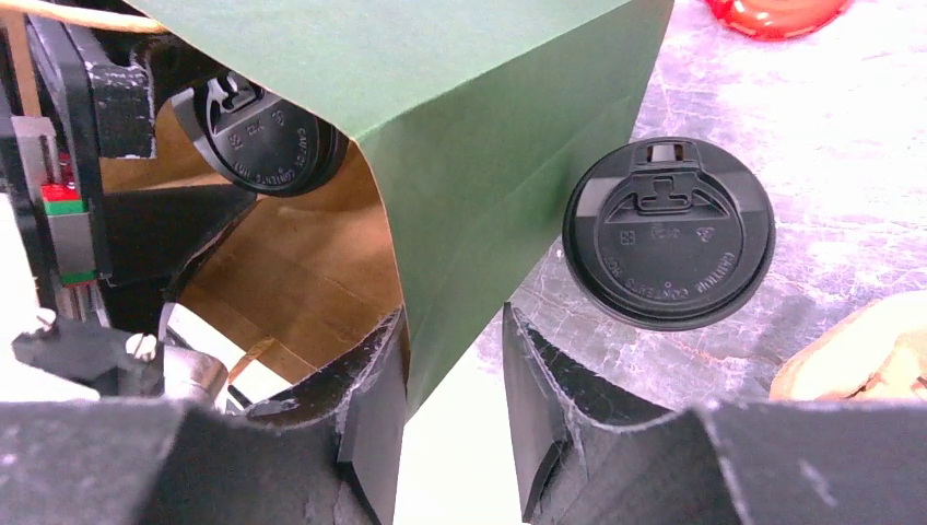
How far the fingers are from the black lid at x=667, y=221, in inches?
4.5 in.
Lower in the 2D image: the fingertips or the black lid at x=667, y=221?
The fingertips.
